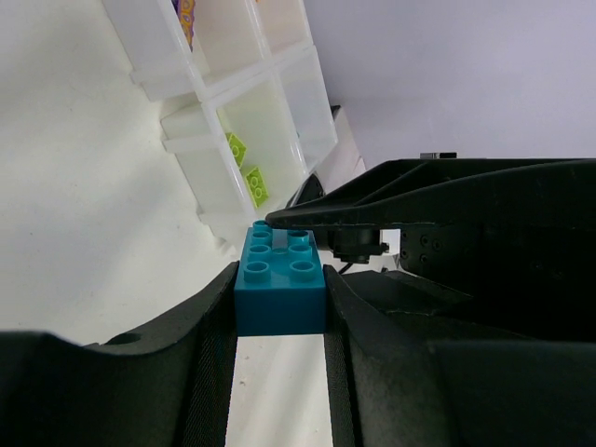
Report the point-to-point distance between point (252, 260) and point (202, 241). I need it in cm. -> About 30.5 cm, straight-line.
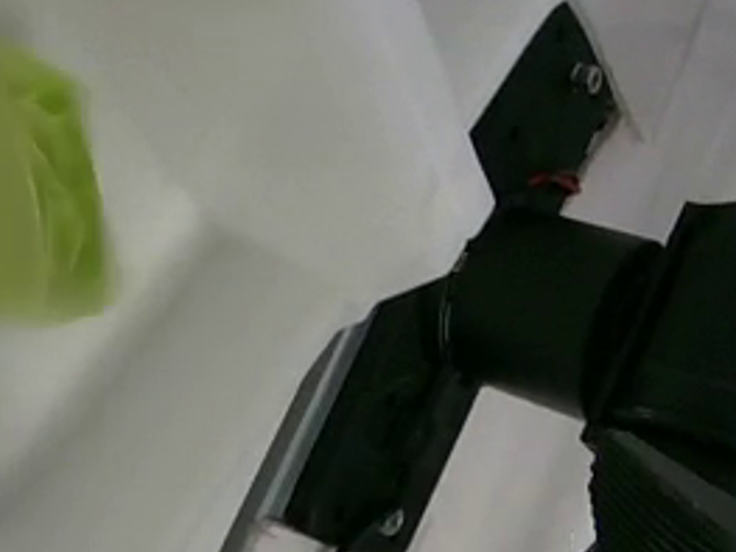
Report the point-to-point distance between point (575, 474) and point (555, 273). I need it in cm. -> About 24.0 cm, straight-line.
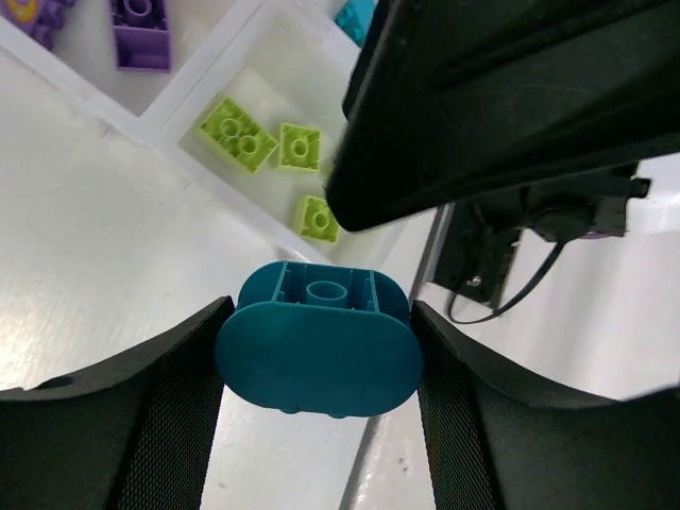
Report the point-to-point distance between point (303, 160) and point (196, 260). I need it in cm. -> About 10.6 cm, straight-line.
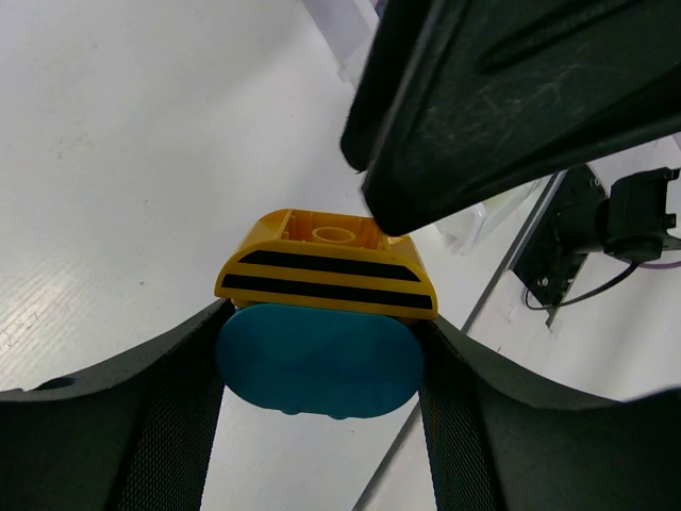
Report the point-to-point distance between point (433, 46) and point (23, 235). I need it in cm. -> About 32.7 cm, straight-line.
